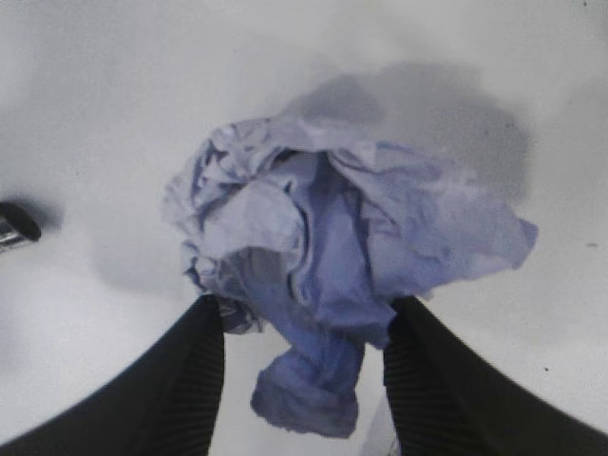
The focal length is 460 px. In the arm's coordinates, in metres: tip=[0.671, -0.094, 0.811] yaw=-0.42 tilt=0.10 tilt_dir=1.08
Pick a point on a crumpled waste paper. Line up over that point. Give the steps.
Crumpled waste paper: at (323, 229)
Going straight down, the gripper lands at: (301, 308)
Gap right in the image ~ 0.004 m
Gap up in the image ~ 0.029 m
Image right, in the arm's axes = (cos(yaw), sin(yaw)) = (cos(-0.42), sin(-0.42)) = (0.913, -0.408)
Image up, in the arm's axes = (-sin(yaw), cos(yaw)) = (0.408, 0.913)
Move = gap right * image right + gap up * image up = 0.004 * (0.913, -0.408) + 0.029 * (0.408, 0.913) = (0.015, 0.025) m
Goal = tip + move = (0.671, -0.094) + (0.015, 0.025) = (0.686, -0.069) m
Length of the move = sqrt(0.015**2 + 0.025**2) = 0.029 m
Lined up before the move (within 0.02 m)? 0.029 >= 0.02, so no
